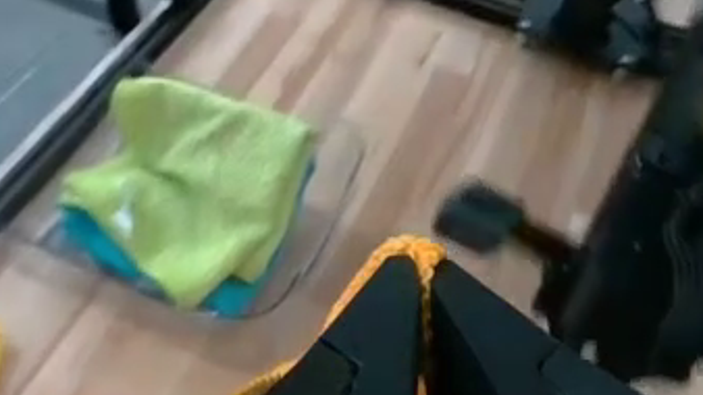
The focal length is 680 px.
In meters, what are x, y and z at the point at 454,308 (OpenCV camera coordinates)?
(0.013, 0.014, 0.084)

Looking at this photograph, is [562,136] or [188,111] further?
[562,136]

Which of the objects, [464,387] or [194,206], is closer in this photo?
[464,387]

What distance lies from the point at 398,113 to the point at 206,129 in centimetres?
20.6

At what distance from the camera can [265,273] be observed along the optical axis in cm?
49.2

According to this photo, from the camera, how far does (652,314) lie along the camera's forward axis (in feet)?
0.95

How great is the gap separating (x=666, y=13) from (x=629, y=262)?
514mm

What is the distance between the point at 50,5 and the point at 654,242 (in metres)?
2.13

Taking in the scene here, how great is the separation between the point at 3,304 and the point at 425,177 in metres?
0.34

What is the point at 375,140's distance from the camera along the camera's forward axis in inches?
24.13

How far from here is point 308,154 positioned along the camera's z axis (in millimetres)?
493

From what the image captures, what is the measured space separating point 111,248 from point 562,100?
0.44 m

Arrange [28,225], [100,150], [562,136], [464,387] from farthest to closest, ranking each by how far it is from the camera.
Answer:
[562,136]
[100,150]
[28,225]
[464,387]

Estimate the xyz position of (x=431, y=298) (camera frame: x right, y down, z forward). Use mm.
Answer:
(11, 13, 90)

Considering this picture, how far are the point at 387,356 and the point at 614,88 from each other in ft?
2.22

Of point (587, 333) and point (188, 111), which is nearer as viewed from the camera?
point (587, 333)

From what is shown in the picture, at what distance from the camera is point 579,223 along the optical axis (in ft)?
1.90

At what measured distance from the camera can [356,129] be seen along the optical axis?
2.033ft

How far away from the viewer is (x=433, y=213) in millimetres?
571

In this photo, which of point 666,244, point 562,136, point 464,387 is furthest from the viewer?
point 562,136

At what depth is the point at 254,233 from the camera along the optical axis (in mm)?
477

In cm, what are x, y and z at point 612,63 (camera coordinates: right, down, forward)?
(26.9, -13.8, 68.2)

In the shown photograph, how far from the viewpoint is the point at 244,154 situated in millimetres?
489
